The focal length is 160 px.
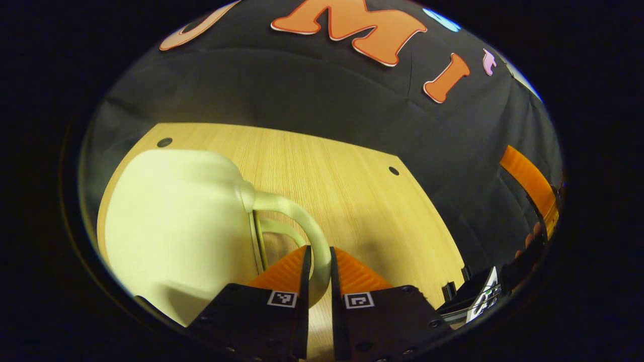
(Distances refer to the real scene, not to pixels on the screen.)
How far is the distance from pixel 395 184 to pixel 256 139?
58.8 cm

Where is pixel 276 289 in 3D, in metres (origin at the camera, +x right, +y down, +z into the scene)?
(-0.026, 0.070, 0.074)

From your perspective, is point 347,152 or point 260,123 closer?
point 260,123

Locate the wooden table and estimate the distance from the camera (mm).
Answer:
(352, 181), 547 mm

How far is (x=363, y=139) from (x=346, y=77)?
33.4cm

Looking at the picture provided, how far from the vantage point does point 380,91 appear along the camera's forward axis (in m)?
0.438

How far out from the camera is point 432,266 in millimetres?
383

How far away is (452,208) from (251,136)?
1.191 m

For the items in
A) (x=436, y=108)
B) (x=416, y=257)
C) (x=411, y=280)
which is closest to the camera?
(x=411, y=280)

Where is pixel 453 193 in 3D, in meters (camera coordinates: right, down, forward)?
(0.775, 0.059, 0.714)

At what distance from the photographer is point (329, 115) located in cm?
52.2

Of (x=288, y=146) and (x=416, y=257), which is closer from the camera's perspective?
(x=416, y=257)

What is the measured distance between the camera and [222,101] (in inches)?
14.56

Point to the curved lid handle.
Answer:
(297,213)

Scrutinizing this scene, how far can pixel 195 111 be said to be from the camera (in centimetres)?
36.0

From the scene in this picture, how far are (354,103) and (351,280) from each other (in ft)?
1.855

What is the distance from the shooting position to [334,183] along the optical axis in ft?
1.674

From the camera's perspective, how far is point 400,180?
665 millimetres

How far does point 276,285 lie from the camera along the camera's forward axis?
0.078 metres

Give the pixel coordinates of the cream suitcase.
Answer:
[175, 221]
